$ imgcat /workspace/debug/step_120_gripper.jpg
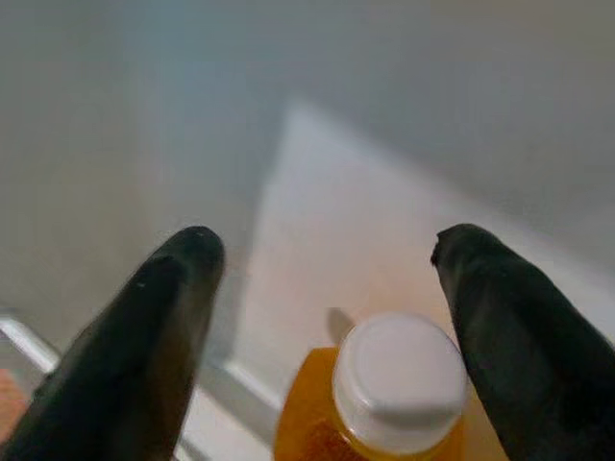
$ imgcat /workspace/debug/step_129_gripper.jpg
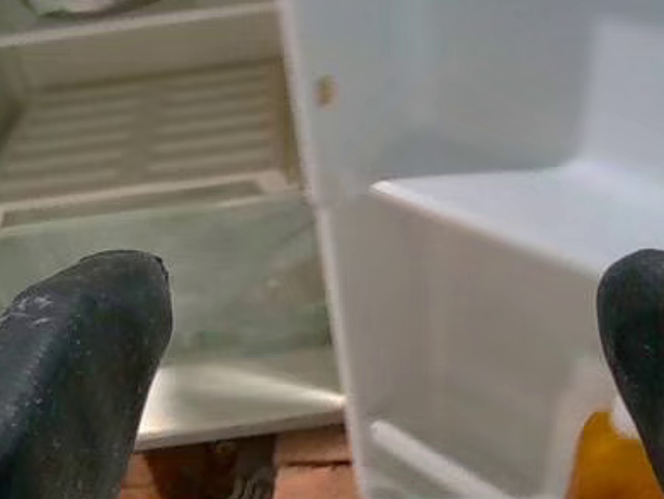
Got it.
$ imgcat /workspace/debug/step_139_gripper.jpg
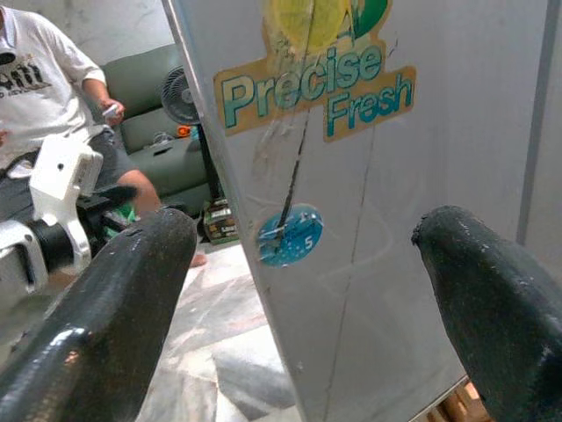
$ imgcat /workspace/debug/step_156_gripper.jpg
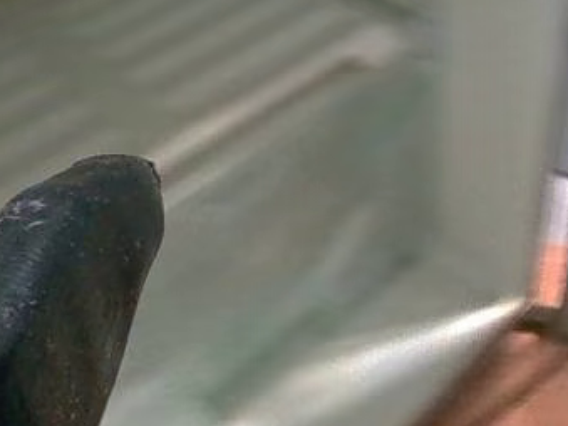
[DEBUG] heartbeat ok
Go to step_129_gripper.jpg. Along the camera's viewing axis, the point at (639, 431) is four inches out.
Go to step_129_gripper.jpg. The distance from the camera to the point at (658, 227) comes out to fourteen inches.
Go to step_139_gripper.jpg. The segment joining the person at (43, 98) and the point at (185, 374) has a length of thirty-six inches.
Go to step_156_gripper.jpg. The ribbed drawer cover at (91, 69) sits fifteen inches from the camera.
